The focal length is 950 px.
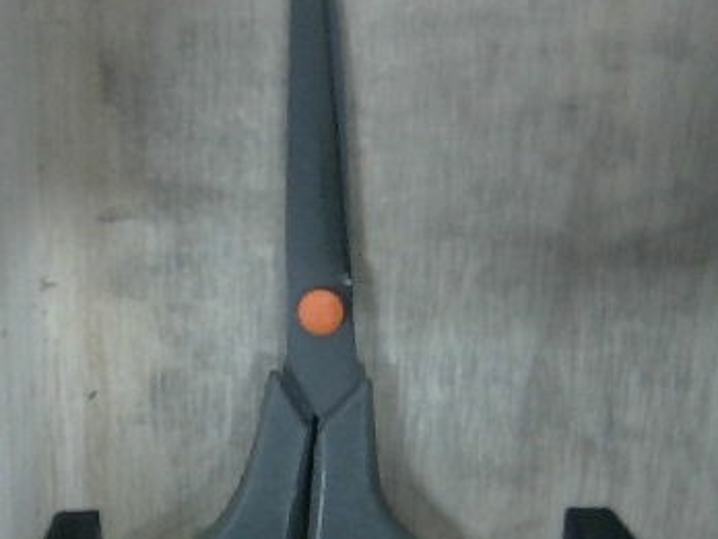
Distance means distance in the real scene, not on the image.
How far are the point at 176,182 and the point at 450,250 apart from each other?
6.3cm

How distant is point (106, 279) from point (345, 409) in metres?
0.062

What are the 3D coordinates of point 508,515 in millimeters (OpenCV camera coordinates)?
(33, 55, 217)

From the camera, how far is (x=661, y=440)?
21.6cm

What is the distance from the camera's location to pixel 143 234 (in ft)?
0.697

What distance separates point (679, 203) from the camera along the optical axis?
212 mm

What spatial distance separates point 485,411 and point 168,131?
94 mm

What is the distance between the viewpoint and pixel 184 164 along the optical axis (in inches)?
8.30

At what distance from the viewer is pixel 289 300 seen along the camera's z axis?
210mm

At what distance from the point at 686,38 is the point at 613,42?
1.5cm

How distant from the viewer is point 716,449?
8.52 inches

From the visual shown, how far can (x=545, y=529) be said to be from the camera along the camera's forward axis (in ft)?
0.714

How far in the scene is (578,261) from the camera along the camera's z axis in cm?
21.3

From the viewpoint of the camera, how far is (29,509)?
8.15 inches

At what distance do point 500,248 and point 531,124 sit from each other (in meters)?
0.027

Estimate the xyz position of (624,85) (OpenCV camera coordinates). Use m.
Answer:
(0.055, -0.039, 0.210)

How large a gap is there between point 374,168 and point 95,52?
6.7cm

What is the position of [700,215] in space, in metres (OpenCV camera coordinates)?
(0.072, -0.011, 0.212)
